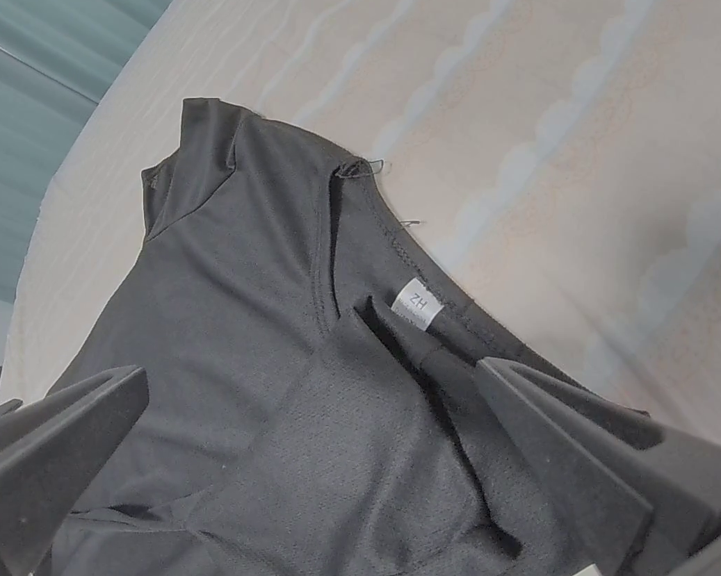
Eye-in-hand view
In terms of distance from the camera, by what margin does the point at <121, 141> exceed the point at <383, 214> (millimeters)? 370
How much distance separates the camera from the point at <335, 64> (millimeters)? 238
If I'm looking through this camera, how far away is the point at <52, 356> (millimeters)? 463
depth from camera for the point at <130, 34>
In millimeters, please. 1037
